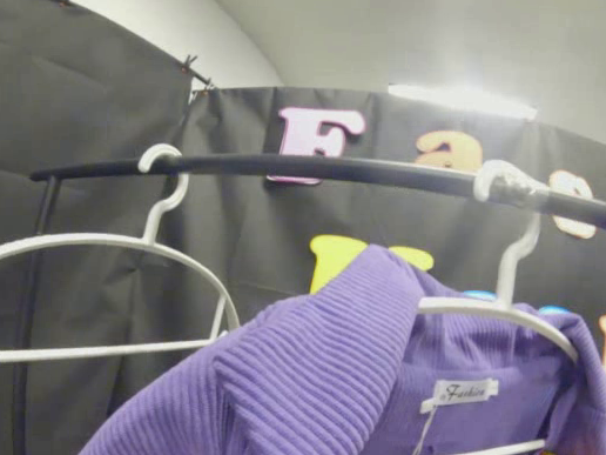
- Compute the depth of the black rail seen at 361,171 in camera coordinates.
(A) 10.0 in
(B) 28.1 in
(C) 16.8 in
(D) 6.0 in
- A
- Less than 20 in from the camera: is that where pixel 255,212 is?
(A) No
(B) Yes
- A
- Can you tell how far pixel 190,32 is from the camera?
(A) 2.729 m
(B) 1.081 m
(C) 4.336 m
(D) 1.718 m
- D
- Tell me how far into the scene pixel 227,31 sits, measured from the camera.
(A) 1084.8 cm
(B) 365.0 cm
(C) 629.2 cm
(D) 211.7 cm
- D
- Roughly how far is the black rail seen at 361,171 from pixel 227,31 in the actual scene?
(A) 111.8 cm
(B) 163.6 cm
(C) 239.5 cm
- C
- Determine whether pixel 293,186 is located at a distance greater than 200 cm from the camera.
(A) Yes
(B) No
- B
